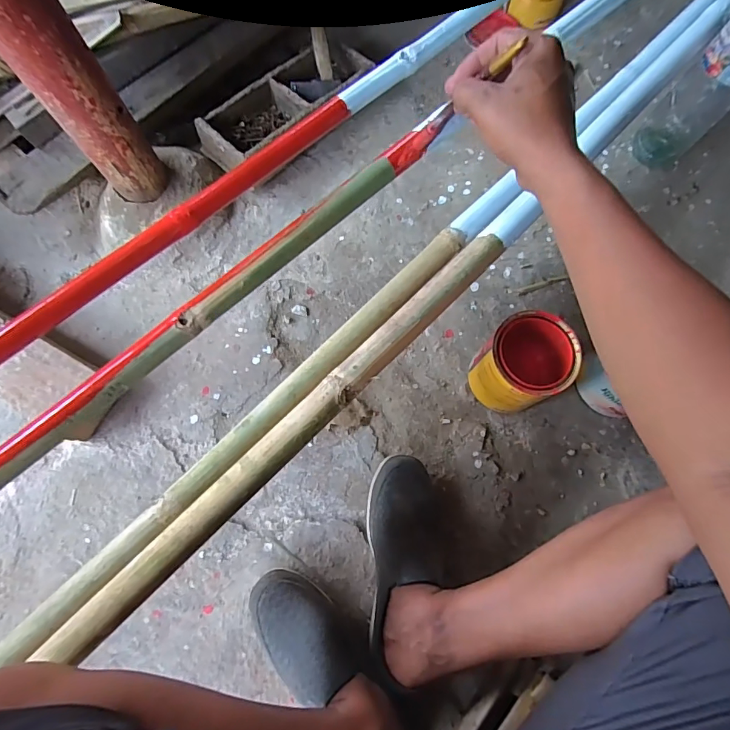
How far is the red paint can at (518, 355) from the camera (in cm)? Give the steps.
Edge pixels: (470, 366), (581, 366)
Physical size ≈ 15.4 cm
Size in the image = 581 − 470 = 111 px
Focal length ≈ 440 px
Depth = focal length × physical size ÷ size in the image = 440 × 15.4 ÷ 111 = 61.0 cm
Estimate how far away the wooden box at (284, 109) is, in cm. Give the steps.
Edge pixels: (203, 152), (353, 48)
Physical size ≈ 30.6 cm
Size in the image = √((353 − 203)² + (152 − 48)²) = 183 px
Depth = focal length × physical size ÷ size in the image = 440 × 30.6 ÷ 183 = 73.6 cm
